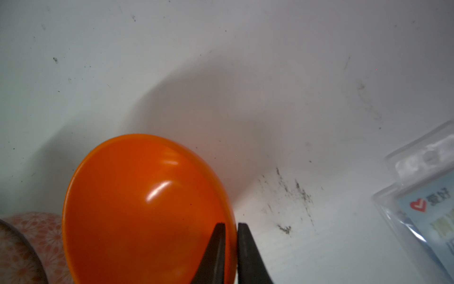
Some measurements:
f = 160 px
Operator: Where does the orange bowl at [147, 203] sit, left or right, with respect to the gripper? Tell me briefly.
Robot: Aligning the TCP with the orange bowl at [147, 203] requires a shift to the left.
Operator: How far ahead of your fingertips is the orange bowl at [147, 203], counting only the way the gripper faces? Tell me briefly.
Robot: The axial distance from the jaws to the orange bowl at [147, 203] is 0.03 meters.
